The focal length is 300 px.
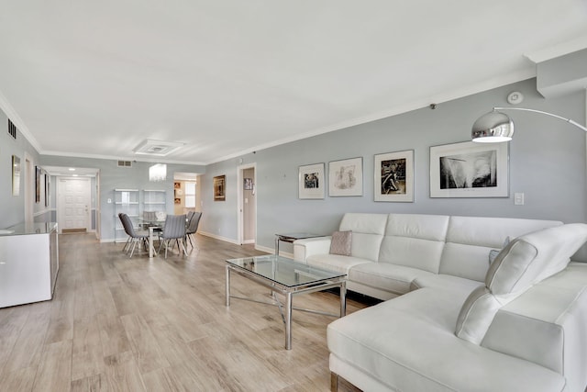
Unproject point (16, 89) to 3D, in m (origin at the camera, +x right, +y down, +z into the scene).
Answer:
(-2.94, -1.13, 3.19)

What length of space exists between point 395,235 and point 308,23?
97.2 inches

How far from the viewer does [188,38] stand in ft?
7.25

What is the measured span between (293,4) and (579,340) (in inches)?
90.5

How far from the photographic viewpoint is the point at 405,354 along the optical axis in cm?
140

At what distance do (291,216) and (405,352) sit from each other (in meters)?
4.35

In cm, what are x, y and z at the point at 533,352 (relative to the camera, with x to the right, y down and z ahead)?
(102, 66, 128)

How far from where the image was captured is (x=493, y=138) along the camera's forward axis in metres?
2.15

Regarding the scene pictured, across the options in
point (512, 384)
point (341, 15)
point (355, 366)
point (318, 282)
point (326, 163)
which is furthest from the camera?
point (326, 163)

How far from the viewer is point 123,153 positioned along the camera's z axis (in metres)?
7.44

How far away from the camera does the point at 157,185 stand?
8.57 meters

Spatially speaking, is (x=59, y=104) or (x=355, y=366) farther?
(x=59, y=104)

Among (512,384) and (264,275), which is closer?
(512,384)

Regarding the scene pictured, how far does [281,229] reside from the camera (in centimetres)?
599

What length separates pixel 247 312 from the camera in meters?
3.05

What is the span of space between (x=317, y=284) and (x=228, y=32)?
2055 mm

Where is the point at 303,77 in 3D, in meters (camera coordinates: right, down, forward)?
(0.09, -1.16, 2.95)

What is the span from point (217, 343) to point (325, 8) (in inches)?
100

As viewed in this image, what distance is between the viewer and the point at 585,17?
2014 mm

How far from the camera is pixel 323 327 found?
2.72 m

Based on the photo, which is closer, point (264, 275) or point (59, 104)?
point (264, 275)

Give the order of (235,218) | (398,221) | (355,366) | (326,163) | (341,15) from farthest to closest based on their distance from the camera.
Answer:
(235,218) > (326,163) > (398,221) > (341,15) > (355,366)

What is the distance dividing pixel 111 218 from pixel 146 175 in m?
1.43
